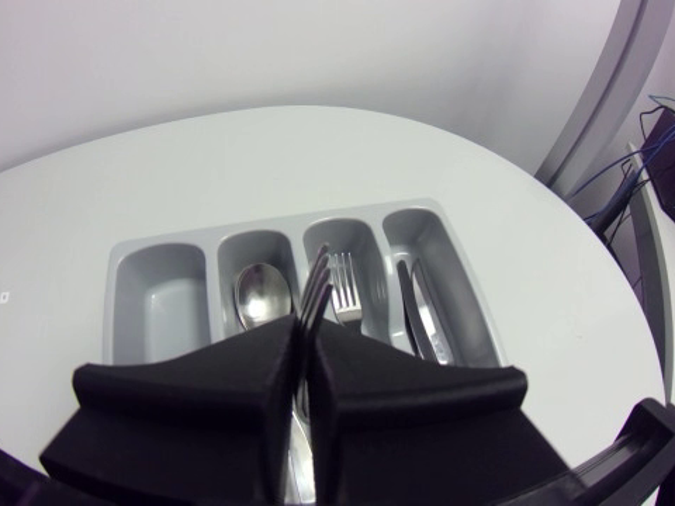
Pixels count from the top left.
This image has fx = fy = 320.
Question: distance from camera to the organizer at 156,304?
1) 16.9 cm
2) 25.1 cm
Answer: 2

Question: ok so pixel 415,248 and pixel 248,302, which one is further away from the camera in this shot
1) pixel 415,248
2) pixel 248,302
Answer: 1

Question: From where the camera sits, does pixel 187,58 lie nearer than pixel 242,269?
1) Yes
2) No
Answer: 2

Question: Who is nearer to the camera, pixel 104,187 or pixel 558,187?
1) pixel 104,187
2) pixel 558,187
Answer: 1

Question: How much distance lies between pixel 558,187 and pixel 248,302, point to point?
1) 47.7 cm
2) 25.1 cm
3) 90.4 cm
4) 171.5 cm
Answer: 1

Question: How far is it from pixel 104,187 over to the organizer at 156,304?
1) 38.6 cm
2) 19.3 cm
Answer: 2

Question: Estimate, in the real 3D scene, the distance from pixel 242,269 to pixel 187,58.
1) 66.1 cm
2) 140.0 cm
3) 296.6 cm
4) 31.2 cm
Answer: 4

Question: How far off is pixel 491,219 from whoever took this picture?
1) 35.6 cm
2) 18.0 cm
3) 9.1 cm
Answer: 1

